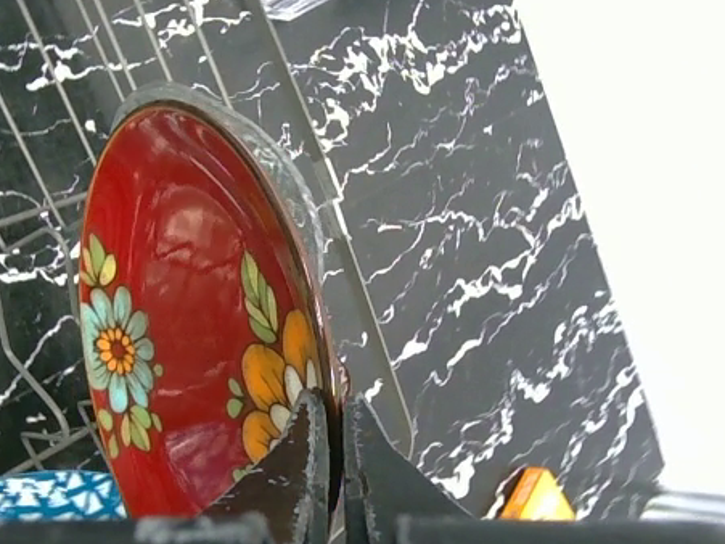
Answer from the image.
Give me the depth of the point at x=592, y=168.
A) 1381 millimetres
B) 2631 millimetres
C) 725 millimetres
C
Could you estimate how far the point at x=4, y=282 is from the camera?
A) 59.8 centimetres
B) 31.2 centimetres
B
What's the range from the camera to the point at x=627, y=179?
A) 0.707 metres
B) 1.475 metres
A
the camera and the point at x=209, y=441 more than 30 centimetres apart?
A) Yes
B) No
B
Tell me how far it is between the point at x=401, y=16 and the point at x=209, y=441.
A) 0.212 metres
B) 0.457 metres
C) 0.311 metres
B
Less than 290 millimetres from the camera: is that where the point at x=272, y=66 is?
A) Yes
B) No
B
